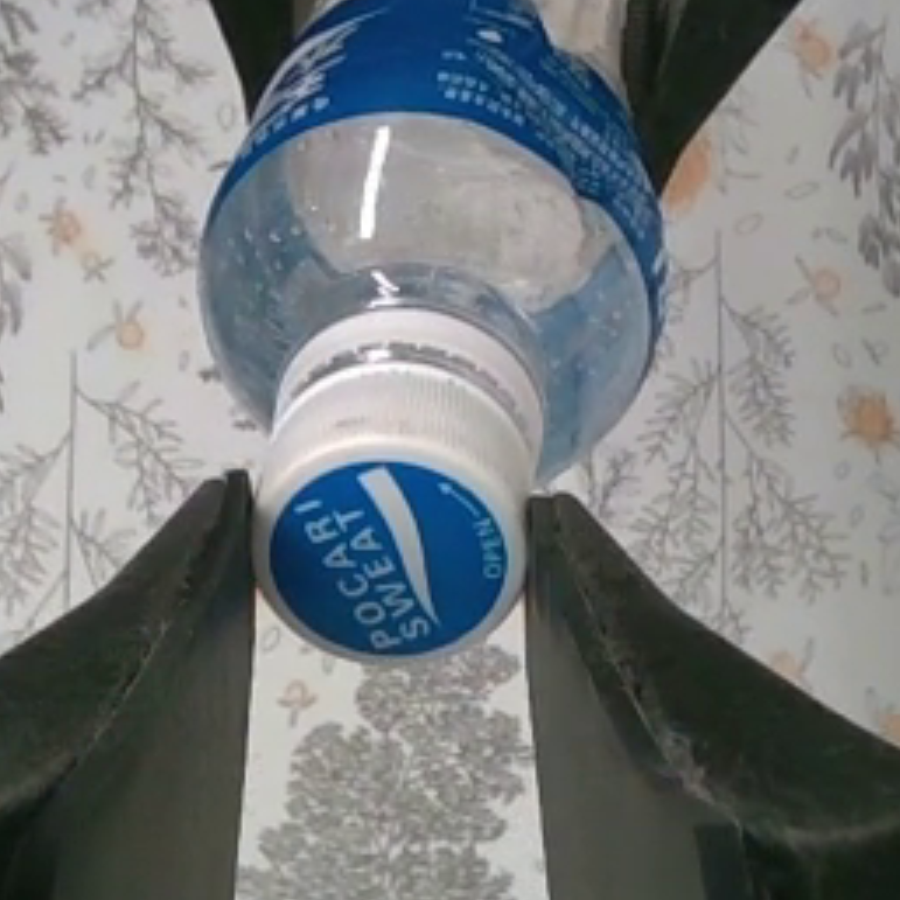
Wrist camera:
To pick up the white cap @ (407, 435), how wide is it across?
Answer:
0.027 m
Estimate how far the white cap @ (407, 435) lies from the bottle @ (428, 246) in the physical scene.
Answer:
0.033 m
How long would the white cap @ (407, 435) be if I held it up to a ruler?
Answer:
0.039 m
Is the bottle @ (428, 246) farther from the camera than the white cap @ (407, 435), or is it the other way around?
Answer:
the bottle
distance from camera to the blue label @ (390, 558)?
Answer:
0.141 m
